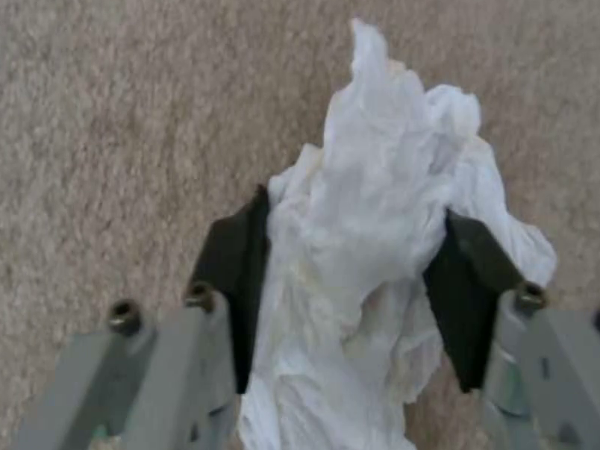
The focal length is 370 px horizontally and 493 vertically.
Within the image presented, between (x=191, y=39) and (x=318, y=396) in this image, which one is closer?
(x=318, y=396)

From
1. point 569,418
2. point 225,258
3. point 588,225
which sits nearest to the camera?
point 569,418

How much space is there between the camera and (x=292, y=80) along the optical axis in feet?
0.43

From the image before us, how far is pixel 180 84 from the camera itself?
0.432 feet

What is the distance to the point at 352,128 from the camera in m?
0.11

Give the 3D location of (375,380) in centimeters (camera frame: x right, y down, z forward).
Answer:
(2.3, 3.6, 11.0)

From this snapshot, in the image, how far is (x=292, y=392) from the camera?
110 mm

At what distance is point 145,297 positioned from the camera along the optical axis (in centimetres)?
12.7

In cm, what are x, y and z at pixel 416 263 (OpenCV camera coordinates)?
(3.5, 0.9, 10.8)

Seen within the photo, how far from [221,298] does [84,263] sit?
0.07 m

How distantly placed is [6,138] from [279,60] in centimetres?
10.3

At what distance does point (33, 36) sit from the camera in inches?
5.43

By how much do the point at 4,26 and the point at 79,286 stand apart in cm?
8.1

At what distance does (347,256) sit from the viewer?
4.24 inches

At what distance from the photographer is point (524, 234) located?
0.11m

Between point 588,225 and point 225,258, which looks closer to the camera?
point 225,258

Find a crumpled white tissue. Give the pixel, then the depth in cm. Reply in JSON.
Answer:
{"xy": [389, 169], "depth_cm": 10.7}

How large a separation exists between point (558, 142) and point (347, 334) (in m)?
0.09
